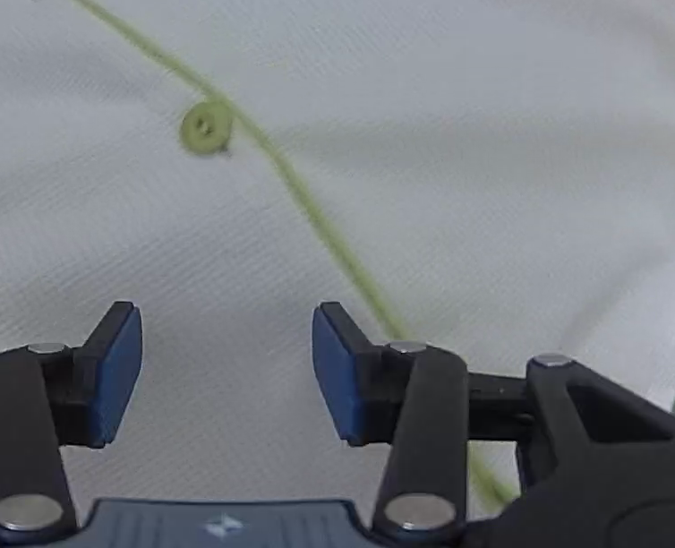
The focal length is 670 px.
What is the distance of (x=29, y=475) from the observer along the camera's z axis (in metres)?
0.068

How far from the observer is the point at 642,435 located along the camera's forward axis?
8.6 cm

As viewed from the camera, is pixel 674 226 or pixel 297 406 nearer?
pixel 297 406

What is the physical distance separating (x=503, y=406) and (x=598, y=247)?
0.153m

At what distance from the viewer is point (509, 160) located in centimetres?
24.3

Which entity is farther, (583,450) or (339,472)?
(339,472)

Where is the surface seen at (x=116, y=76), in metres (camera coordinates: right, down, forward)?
(-0.078, -0.070, 0.222)

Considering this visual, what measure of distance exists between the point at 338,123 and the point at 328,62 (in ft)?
0.101

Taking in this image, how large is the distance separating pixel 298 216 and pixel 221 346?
49 millimetres

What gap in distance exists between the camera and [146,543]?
0.196 ft

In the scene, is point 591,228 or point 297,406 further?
point 591,228

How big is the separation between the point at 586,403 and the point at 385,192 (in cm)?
14.0

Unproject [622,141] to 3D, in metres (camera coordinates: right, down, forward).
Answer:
(0.121, -0.051, 0.260)

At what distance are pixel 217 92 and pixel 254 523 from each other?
7.25 inches

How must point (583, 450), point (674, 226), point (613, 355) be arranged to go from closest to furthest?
1. point (583, 450)
2. point (613, 355)
3. point (674, 226)

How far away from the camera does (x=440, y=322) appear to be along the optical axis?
20.4 centimetres

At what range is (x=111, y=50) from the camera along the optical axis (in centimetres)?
22.6

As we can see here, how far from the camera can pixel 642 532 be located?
0.063 m

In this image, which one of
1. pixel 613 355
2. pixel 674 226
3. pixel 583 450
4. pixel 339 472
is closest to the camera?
pixel 583 450

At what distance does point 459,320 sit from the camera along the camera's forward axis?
0.206 meters

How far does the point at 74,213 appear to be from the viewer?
0.199m

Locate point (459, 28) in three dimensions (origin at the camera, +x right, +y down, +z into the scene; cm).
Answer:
(5.4, -10.1, 26.7)

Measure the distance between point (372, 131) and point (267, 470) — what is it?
0.121 m
